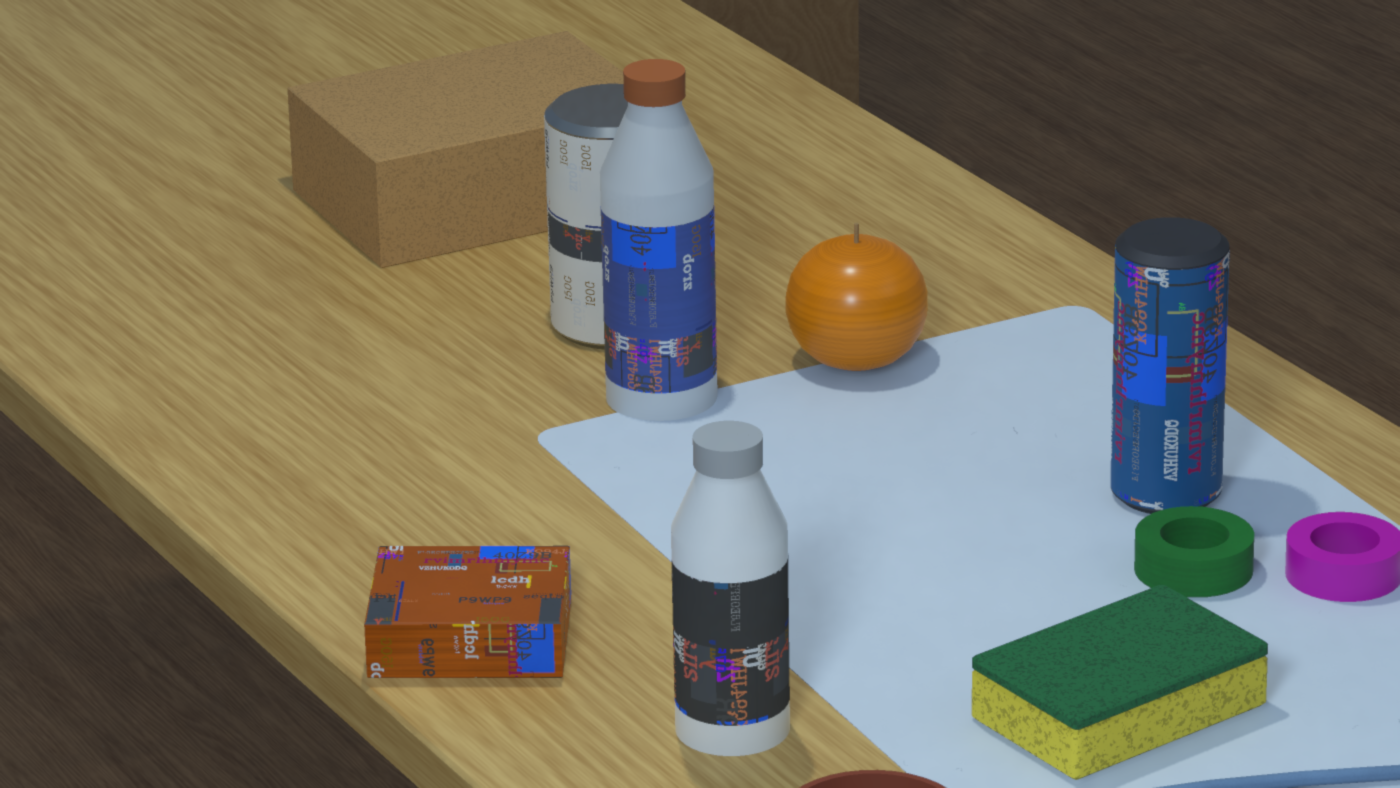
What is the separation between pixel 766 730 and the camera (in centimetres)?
218.6

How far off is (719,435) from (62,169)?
74.6 centimetres

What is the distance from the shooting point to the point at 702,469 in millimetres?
2142

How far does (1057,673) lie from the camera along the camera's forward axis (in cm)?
218.2

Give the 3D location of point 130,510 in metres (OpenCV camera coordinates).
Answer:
(-0.276, 0.056, 2.447)

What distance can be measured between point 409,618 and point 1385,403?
80.57 inches

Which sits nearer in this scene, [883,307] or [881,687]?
[881,687]

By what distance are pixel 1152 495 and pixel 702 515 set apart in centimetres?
31.3

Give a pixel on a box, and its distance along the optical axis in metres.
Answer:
[468,612], 2.249 metres

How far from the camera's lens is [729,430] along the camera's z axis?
7.059 feet

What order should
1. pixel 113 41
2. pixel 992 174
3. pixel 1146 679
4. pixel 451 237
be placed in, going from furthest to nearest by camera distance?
pixel 992 174, pixel 113 41, pixel 451 237, pixel 1146 679

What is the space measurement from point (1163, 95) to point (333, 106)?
2.176 metres

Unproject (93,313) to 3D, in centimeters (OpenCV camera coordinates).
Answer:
(-31.4, -4.2, 261.2)

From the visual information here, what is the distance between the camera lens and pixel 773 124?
2825 millimetres

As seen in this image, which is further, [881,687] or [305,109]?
[305,109]

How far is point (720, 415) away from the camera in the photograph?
98.00 inches

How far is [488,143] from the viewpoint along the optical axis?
265.8 centimetres

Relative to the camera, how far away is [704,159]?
2448 mm
